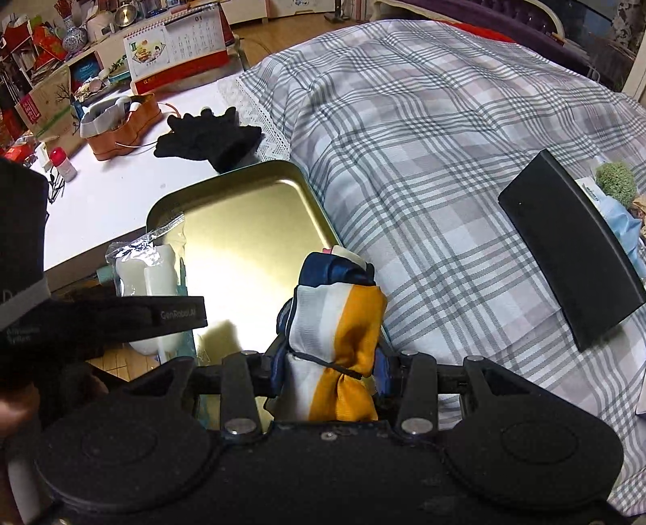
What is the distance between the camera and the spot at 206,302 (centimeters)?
29.8 cm
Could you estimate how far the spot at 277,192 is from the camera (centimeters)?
36.7 cm
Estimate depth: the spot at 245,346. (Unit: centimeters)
27.6 cm
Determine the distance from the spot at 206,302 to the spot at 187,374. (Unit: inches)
9.4 in
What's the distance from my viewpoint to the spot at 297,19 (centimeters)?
183.4 cm
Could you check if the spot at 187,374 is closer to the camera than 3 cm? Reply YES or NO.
NO
